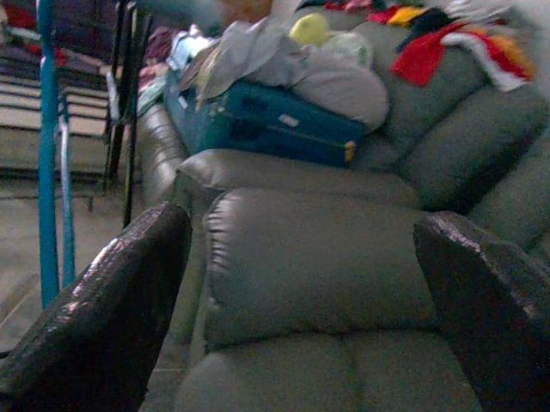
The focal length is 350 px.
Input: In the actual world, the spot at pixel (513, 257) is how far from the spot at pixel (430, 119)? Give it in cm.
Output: Roughly 96.5 centimeters.
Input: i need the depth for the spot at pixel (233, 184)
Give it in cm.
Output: I'd estimate 61.3 centimeters.
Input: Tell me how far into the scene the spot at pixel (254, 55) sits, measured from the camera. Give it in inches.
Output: That's 27.7 inches.
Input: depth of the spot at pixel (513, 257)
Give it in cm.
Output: I'd say 6.8 centimeters.
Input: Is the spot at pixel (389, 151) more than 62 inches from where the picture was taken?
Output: No.
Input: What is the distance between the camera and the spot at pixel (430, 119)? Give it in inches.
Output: Approximately 36.5 inches.
